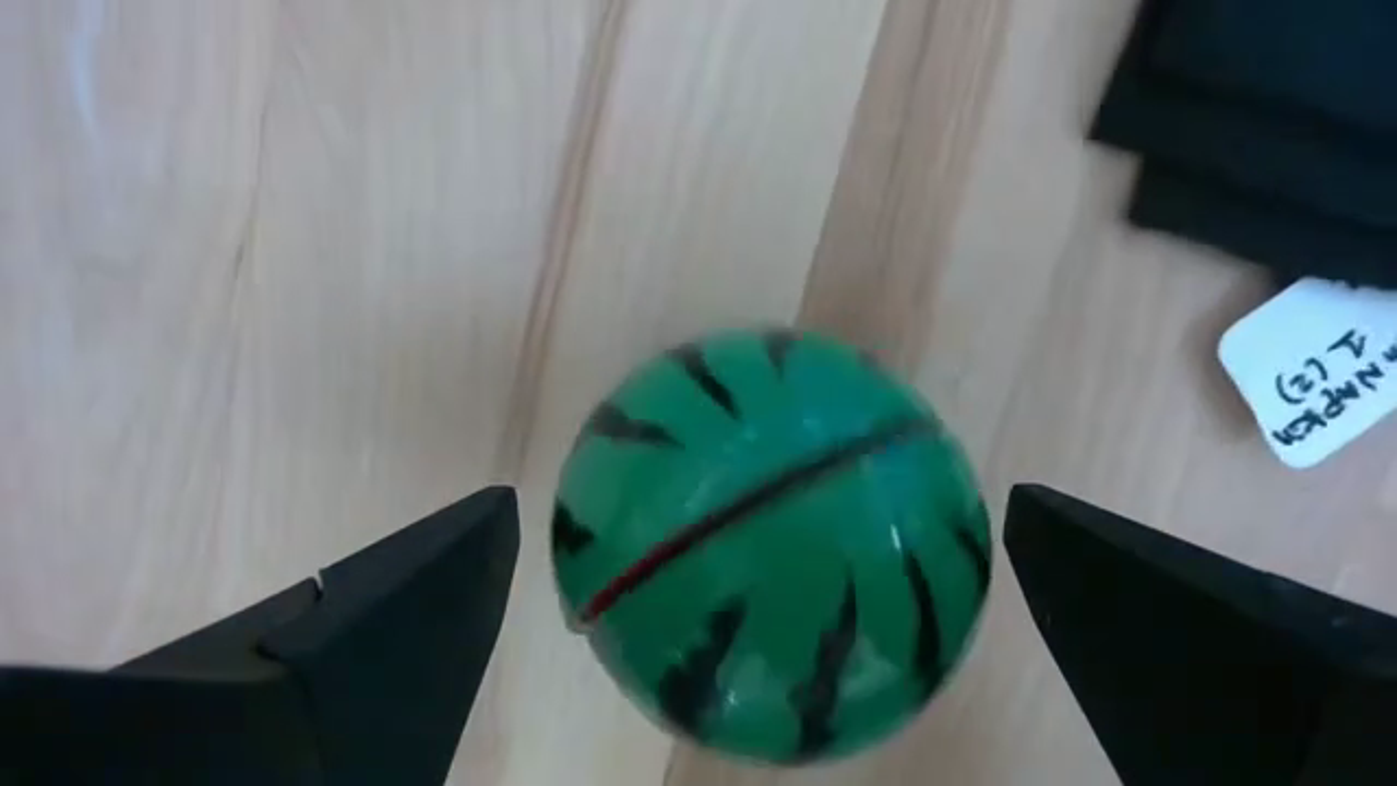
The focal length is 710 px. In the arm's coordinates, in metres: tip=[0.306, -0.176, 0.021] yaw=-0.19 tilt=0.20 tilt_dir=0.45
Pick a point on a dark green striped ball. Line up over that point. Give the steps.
Dark green striped ball: pixel (769, 590)
Going straight down, the gripper lands at: (769, 524)
Error right in the picture: about -0.007 m
Error up in the picture: about 0.005 m (measured in the arm's xy plane; from this camera angle, the point appears below the landing spot)
Picture right, in the arm's axes = (cos(yaw), sin(yaw)) = (cos(-0.19), sin(-0.19)) = (0.982, -0.189)
Picture up, in the arm's axes = (-sin(yaw), cos(yaw)) = (0.189, 0.982)
Move = error right * picture right + error up * picture up = -0.007 * (0.982, -0.189) + 0.005 * (0.189, 0.982) = (-0.006, 0.006) m
Target = tip + move = (0.306, -0.176) + (-0.006, 0.006) = (0.300, -0.170) m
Distance to move = sqrt((-0.006)^2 + 0.006^2) = 0.008 m
Lined up before the move (within 0.02 m)? 0.008 < 0.02, so yes
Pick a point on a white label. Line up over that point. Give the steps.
White label: pixel (1317, 374)
Going straight down, the gripper lands at: (769, 524)
Error right in the picture: about 0.118 m
Error up in the picture: about 0.016 m
Picture right, in the arm's axes = (cos(yaw), sin(yaw)) = (cos(-0.19), sin(-0.19)) = (0.982, -0.189)
Picture up, in the arm's axes = (-sin(yaw), cos(yaw)) = (0.189, 0.982)
Move = error right * picture right + error up * picture up = 0.118 * (0.982, -0.189) + 0.016 * (0.189, 0.982) = (0.119, -0.007) m
Target = tip + move = (0.306, -0.176) + (0.119, -0.007) = (0.425, -0.183) m
Distance to move = sqrt(0.119^2 + (-0.007)^2) = 0.119 m
Lined up before the move (within 0.02 m)? 0.119 >= 0.02, so no
